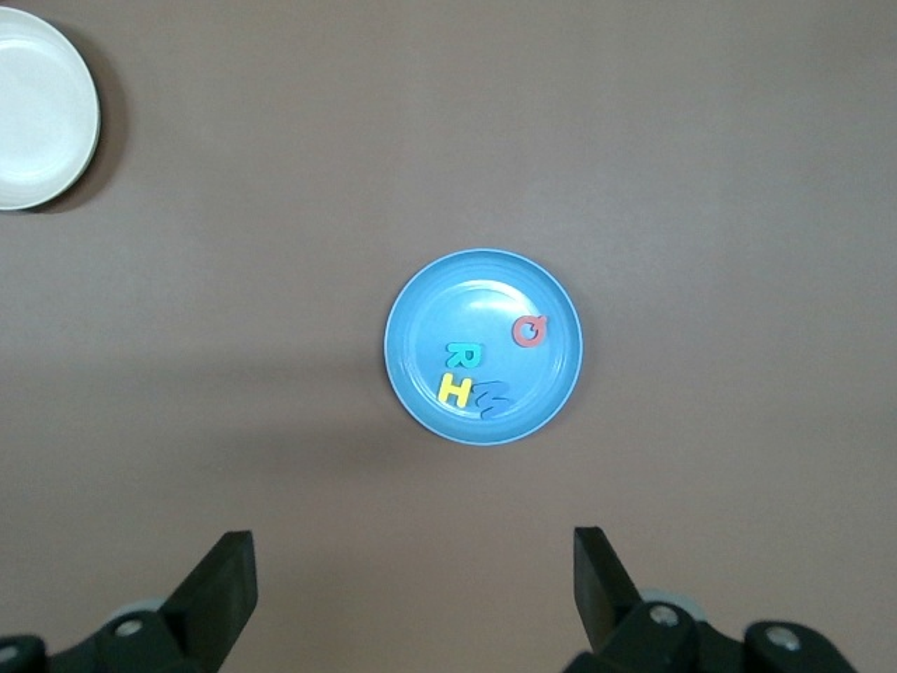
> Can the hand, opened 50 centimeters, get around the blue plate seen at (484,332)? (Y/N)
Y.
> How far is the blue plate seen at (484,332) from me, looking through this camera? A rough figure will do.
Approx. 56 centimeters.
